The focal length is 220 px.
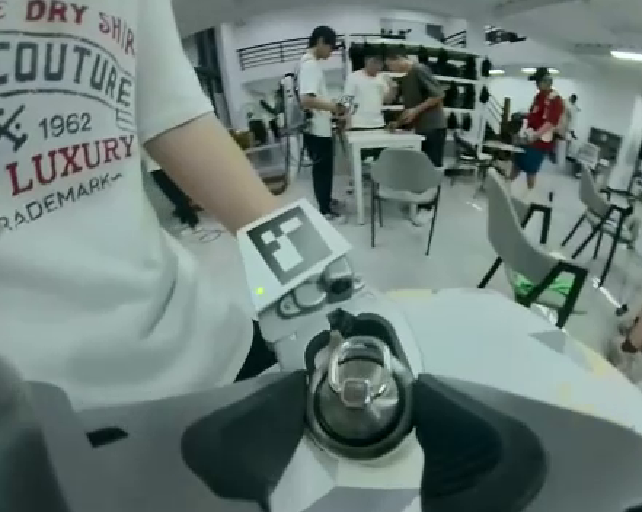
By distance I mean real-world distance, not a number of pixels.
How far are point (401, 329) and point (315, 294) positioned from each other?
8.2 centimetres

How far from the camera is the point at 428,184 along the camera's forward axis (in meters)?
1.213

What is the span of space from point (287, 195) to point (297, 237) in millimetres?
2905

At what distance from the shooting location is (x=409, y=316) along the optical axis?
11.73 inches

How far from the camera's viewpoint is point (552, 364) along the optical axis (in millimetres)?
168

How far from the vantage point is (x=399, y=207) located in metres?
2.186

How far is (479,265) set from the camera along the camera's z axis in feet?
4.337

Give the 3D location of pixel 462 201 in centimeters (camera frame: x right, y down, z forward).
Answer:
(159.5, -65.5, 214.5)

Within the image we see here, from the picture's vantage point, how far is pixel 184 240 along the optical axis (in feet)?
8.080

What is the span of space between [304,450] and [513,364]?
0.272 metres

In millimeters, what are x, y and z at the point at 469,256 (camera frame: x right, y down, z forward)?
(1117, -3, 1415)

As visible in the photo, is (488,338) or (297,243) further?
(488,338)

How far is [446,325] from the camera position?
0.271 meters

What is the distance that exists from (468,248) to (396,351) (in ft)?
5.681

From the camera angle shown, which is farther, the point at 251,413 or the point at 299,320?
the point at 299,320

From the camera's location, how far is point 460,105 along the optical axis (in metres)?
2.347

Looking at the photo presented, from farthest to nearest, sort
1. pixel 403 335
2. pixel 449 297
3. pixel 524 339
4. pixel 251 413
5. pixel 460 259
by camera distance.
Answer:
pixel 460 259, pixel 449 297, pixel 524 339, pixel 403 335, pixel 251 413
